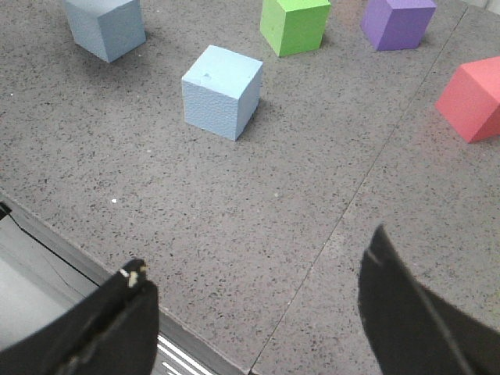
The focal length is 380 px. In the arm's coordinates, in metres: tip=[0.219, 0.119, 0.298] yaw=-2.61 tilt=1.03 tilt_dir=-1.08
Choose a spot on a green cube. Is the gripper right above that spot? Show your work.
Green cube: at (292, 23)
Spot straight below the gripper: below the image
Error right in the image ≈ 0.058 m
Error up in the image ≈ 0.379 m
Image right, in the arm's axes = (cos(yaw), sin(yaw)) = (cos(-2.61), sin(-2.61)) = (-0.862, -0.507)
Image up, in the arm's axes = (-sin(yaw), cos(yaw)) = (0.507, -0.862)
Move = error right · image right + error up · image up = 0.058 · (-0.862, -0.507) + 0.379 · (0.507, -0.862) = (0.142, -0.356) m
Goal = tip + move = (0.219, 0.119) + (0.142, -0.356) = (0.361, -0.237) m
Length of the move = √(0.142² + (-0.356)²) = 0.383 m
Lined up (within 0.02 m)? 0.383 ≥ 0.02, so no
